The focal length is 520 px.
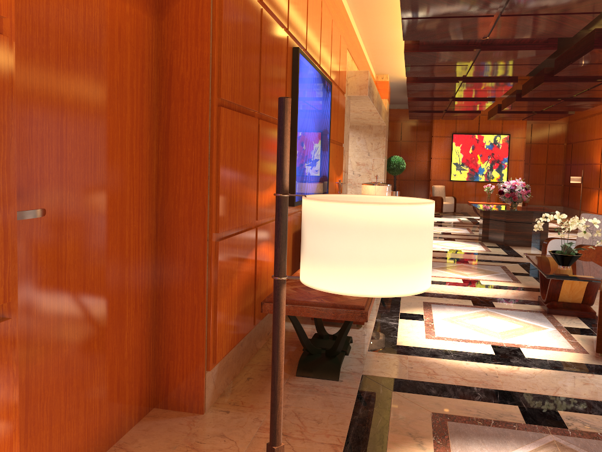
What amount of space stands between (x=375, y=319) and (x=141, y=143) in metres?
3.19

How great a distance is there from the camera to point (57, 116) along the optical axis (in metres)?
2.22

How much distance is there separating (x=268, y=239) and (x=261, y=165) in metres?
0.65

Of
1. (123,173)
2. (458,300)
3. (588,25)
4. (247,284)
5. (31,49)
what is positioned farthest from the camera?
(588,25)

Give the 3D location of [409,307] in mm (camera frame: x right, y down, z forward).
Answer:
(1187, 1119, 5701)

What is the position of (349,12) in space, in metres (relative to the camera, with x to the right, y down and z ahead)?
(0.82, -3.26, 8.79)

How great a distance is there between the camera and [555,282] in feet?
18.1

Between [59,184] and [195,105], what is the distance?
100 cm

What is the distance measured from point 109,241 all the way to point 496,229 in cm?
978

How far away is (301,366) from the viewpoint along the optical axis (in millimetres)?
3779

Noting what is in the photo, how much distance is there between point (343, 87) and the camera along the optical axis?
815 cm

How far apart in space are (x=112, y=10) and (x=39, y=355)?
1.65 m

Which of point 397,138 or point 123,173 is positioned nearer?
point 123,173

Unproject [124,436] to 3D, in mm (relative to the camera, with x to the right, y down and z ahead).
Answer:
(-965, 1269, 2855)

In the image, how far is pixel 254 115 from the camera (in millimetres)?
3770

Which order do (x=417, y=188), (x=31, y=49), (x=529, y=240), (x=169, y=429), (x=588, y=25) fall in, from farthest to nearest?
1. (x=417, y=188)
2. (x=529, y=240)
3. (x=588, y=25)
4. (x=169, y=429)
5. (x=31, y=49)

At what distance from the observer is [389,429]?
301 centimetres

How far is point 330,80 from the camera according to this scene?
7032mm

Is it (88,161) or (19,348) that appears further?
(88,161)

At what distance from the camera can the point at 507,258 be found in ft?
30.2

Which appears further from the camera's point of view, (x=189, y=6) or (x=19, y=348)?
(x=189, y=6)

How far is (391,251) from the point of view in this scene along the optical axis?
1.05 m

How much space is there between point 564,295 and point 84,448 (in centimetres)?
495
